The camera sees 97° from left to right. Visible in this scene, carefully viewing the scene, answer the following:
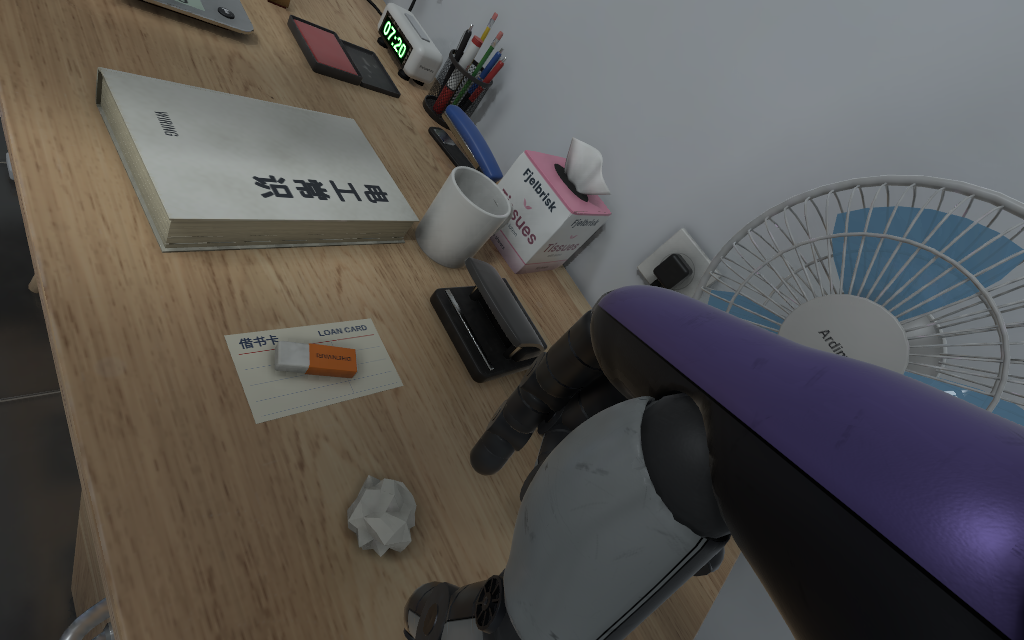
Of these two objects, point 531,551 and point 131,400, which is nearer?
point 531,551

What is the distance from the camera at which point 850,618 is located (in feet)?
0.245

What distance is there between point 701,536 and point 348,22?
95.1 centimetres

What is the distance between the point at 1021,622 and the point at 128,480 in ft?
1.159

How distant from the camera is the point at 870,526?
7.5 centimetres

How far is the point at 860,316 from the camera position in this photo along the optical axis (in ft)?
1.046

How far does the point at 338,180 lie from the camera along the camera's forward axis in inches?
18.42

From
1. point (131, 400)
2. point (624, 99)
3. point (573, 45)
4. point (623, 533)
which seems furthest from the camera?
point (573, 45)

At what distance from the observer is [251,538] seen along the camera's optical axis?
0.915ft

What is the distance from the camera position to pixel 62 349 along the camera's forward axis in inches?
10.93

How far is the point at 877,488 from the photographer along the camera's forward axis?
7.6 cm

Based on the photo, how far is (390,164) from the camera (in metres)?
0.614

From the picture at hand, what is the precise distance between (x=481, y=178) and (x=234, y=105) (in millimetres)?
257

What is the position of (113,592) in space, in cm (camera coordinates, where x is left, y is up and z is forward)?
(20.2, -13.8, 23.1)

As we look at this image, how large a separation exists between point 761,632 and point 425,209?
0.718 m

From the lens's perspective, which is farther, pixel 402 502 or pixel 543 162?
pixel 543 162

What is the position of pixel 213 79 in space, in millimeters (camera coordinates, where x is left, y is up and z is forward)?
(329, 265, 502)

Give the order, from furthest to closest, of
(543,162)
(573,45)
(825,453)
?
(573,45) → (543,162) → (825,453)

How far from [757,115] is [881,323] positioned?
0.346 m

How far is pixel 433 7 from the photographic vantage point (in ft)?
2.882

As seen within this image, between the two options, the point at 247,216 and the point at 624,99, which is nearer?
the point at 247,216

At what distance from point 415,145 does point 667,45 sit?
37.5cm

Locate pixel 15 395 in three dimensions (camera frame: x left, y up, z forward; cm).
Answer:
(88.3, -13.4, 81.1)
